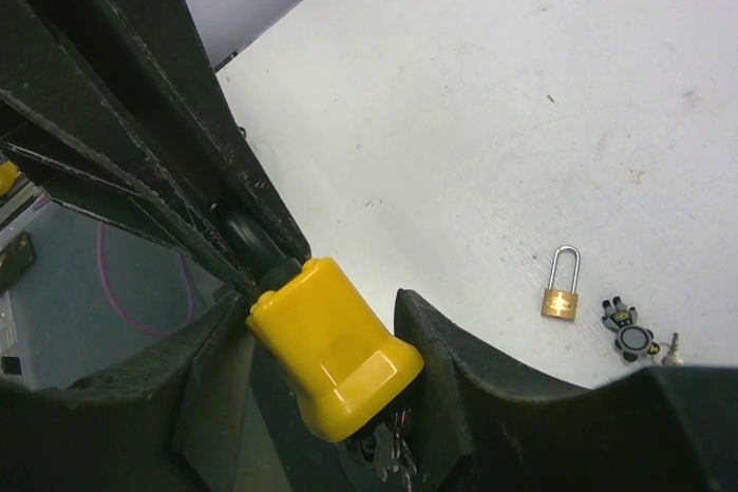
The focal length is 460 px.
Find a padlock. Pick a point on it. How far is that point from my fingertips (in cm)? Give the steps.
Where the fingertips would meet: at (325, 294), depth ≈ 14.9 cm
Padlock: at (560, 301), depth ≈ 44.4 cm
Ahead = object depth - fingertip depth = 44.4 - 14.9 = 29.5 cm
Right of the fingertips ≈ 22.3 cm
Down from the fingertips ≈ 4.4 cm
Straight-line distance = √(ahead² + right² + down²) = √(29.5² + 22.3² + 4.4²) = 37.2 cm
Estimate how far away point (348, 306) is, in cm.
10.6
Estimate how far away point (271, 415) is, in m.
0.534
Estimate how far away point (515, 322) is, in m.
0.463
